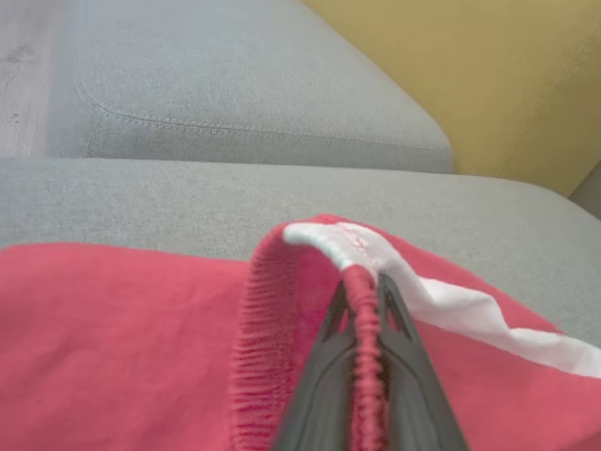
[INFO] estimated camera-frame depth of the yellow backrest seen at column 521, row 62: 0.540 m
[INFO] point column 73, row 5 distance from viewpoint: 0.639 m
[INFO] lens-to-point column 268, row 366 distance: 0.122 m
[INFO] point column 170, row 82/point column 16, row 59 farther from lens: point column 16, row 59
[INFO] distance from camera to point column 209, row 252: 0.202 m
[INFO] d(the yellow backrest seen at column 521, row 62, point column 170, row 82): 0.507 m
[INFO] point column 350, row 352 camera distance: 0.073 m
